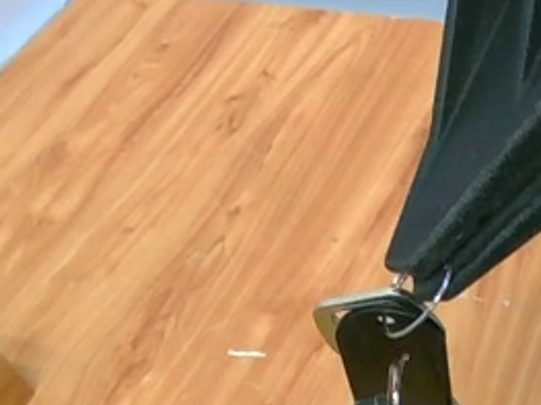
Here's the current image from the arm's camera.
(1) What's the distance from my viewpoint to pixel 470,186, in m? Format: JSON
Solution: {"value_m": 0.134}
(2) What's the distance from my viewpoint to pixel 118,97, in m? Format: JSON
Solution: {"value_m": 0.773}
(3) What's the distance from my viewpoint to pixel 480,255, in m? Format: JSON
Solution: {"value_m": 0.139}
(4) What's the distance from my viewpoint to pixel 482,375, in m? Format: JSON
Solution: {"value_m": 0.463}
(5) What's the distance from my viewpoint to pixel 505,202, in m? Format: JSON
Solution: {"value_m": 0.134}
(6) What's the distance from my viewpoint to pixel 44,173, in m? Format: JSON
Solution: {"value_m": 0.719}
